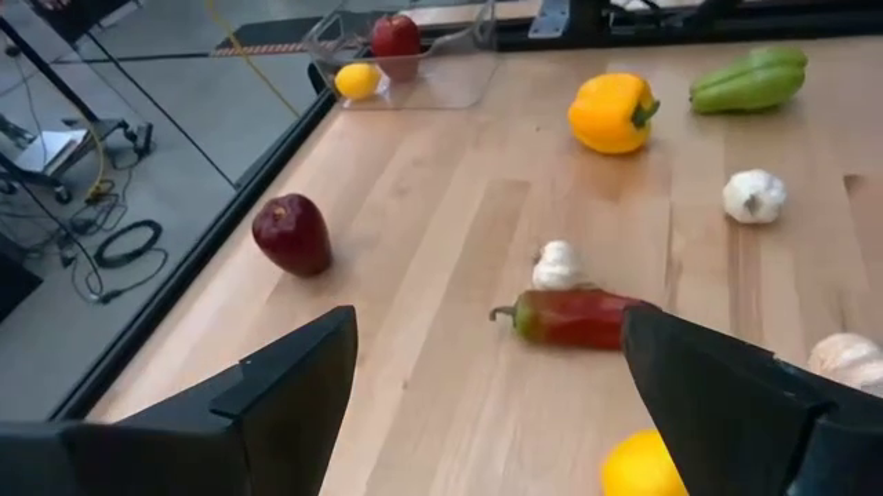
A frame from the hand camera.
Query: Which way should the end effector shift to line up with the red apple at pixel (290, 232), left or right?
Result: In the photo, the red apple at pixel (290, 232) is found to the left of the gripper.
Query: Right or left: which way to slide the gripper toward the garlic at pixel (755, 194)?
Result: Aligning the TCP with the garlic at pixel (755, 194) requires a shift to the right.
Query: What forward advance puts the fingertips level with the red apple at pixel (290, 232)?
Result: The gripper's remaining advance to be level with the red apple at pixel (290, 232) is 30.7 centimetres.
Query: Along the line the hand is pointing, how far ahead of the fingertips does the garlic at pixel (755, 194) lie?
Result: The garlic at pixel (755, 194) lies ahead of the gripper tips, along the gripper axis, by 26.9 centimetres.
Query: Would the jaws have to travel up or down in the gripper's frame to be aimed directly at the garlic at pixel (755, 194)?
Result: In the gripper frame, the vertical direction toward the garlic at pixel (755, 194) is down.
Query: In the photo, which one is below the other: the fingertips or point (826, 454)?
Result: In the photo, point (826, 454) is below the fingertips.
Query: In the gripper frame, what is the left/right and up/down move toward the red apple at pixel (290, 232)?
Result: To line the gripper up with the red apple at pixel (290, 232) in its own frame, it should move 15.7 centimetres left and 7.1 centimetres down.
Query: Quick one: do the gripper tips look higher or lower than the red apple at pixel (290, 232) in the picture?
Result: In the picture, the gripper tips appear lower than the red apple at pixel (290, 232).
